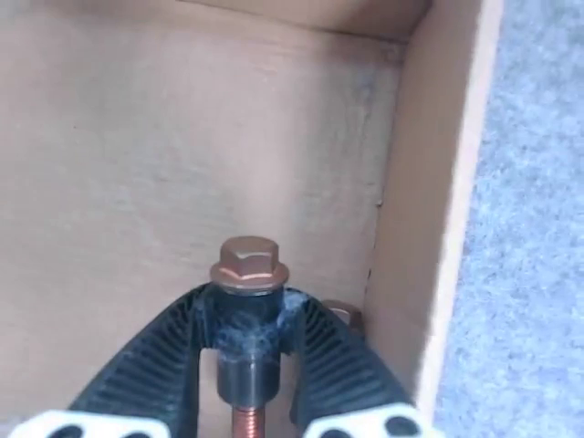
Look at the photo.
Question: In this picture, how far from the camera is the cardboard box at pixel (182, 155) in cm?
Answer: 17.3

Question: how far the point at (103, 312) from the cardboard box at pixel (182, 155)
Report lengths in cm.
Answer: 7.2

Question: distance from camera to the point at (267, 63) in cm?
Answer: 17.1

